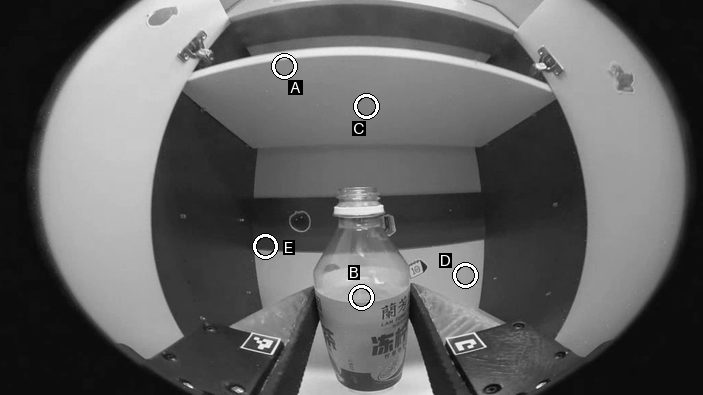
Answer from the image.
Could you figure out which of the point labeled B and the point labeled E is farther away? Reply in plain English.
Out of the point labeled B and the point labeled E, the one further from the camera is the point labeled E.
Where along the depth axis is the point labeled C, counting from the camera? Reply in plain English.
Measured from the camera, the point labeled C is 289 millimeters away.
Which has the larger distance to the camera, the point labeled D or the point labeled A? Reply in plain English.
Depth comparison of the point labeled D and the point labeled A: the farther is the point labeled D.
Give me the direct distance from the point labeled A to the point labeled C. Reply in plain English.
The actual distance between the point labeled A and the point labeled C is close to 138 millimeters.
